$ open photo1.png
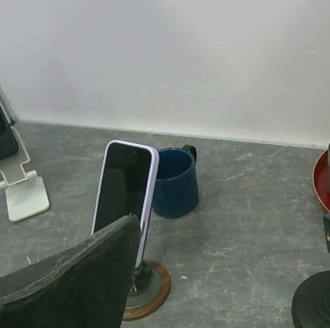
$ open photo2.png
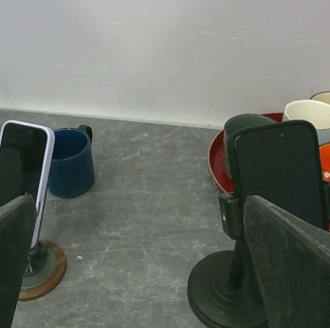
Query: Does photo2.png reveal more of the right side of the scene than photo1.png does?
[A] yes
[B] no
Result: A
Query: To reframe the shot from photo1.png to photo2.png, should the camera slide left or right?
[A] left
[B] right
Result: B
